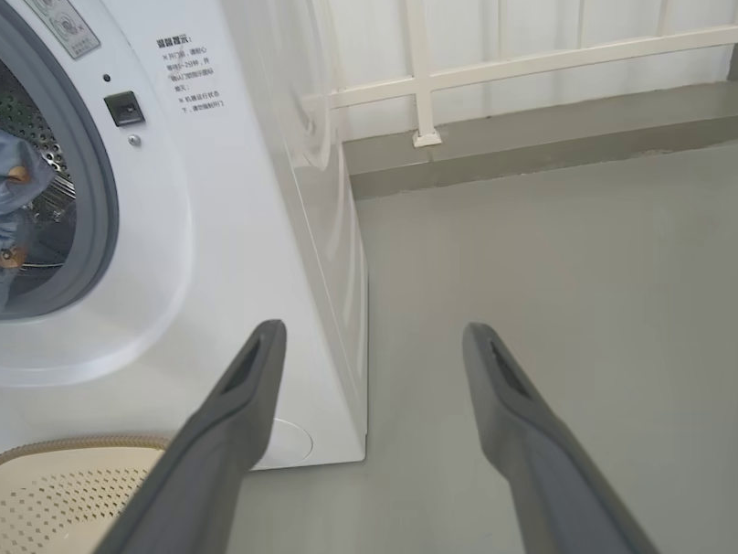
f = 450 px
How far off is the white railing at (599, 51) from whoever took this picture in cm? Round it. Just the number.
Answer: 96
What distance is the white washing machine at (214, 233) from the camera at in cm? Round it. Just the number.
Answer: 35
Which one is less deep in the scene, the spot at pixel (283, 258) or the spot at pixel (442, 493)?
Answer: spot at pixel (283, 258)
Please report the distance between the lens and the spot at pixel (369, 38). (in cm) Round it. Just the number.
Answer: 97
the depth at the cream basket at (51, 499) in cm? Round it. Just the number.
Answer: 53
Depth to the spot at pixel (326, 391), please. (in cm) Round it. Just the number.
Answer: 47
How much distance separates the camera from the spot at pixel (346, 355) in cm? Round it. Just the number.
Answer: 50
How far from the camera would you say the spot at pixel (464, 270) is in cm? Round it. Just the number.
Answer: 82
